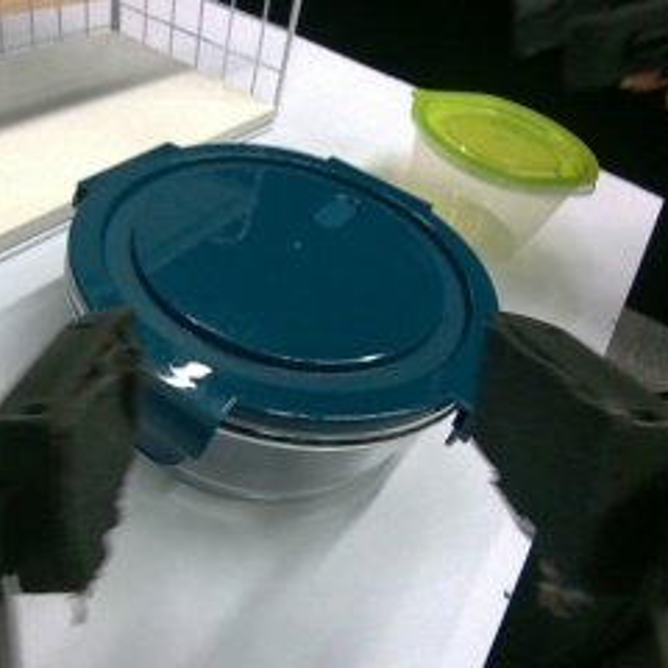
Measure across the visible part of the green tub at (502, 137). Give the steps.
Actual span ~ 10.3 cm
Edges: (413, 96), (550, 219)
Span in the image = sqrt((550 - 413)**2 + (219 - 96)**2) = 184 px
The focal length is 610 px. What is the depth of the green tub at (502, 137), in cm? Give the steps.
Distance = focal length * actual span / span in the image = 610 * 10.3 / 184 = 34.1 cm
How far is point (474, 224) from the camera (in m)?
0.334
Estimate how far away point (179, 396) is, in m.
0.160
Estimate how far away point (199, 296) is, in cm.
18.4
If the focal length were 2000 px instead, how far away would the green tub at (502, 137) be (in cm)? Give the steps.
Distance = focal length * actual span / span in the image = 2000 * 10.3 / 184 = 112.0 cm
